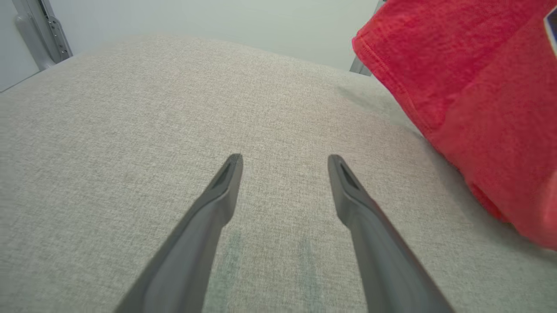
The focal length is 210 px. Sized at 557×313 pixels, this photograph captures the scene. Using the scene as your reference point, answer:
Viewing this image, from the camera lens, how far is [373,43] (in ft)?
0.796

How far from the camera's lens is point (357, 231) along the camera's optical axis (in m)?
0.074

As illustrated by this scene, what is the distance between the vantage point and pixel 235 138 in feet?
0.660

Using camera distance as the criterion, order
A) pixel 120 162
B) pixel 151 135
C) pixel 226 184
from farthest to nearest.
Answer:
pixel 151 135 > pixel 120 162 > pixel 226 184

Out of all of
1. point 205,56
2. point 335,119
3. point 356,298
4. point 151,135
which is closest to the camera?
point 356,298

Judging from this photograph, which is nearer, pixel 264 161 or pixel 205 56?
pixel 264 161

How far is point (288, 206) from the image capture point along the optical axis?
16.4 cm

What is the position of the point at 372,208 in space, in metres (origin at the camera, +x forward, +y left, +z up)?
(0.074, -0.033, -0.022)

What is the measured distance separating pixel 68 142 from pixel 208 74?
164 millimetres

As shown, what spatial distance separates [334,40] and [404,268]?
2.264 feet

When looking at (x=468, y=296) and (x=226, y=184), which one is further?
(x=468, y=296)

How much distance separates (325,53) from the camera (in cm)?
65.8

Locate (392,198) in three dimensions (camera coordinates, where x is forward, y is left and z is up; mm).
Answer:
(188, -101, -46)

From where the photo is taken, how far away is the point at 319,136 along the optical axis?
0.227 meters

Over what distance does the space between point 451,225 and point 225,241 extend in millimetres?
191

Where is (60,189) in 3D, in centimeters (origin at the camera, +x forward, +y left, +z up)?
(13.9, 15.3, -3.0)

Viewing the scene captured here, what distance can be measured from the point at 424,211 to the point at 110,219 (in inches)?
9.65

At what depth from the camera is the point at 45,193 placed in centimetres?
13.5

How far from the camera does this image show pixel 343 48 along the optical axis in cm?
64.4

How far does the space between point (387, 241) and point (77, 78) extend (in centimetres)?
33.5

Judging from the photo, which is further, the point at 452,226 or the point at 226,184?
the point at 452,226

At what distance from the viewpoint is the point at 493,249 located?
0.556ft

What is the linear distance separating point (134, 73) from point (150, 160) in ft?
0.500
